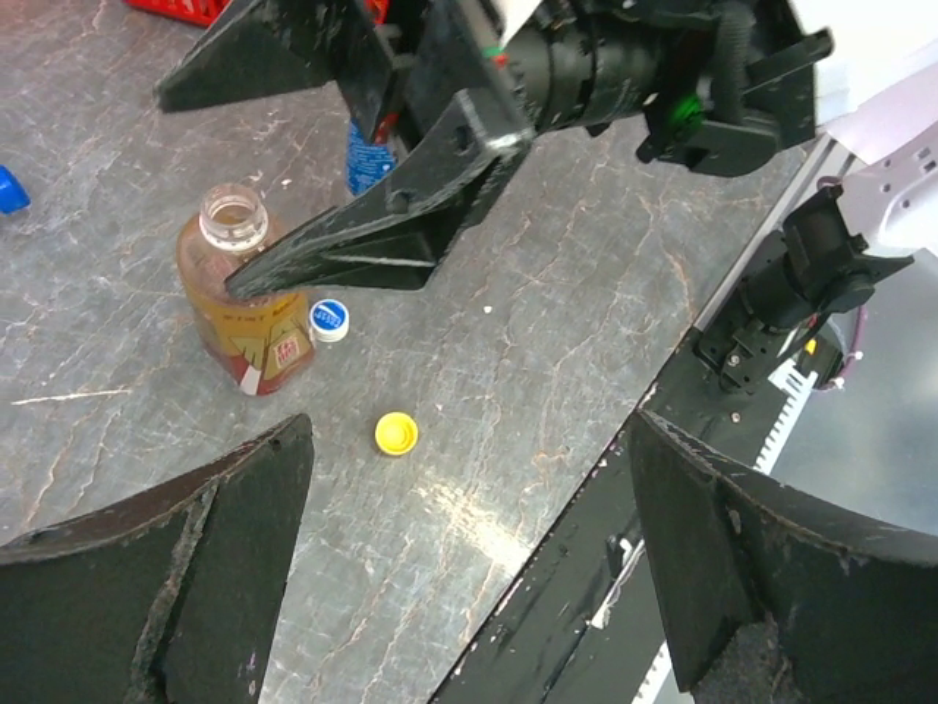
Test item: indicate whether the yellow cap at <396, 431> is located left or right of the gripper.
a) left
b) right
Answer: a
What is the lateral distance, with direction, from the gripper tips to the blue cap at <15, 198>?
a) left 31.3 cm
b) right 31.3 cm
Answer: a
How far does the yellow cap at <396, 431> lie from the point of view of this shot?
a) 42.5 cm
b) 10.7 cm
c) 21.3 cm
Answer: a
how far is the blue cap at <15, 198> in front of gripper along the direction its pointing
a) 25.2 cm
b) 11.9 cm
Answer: a
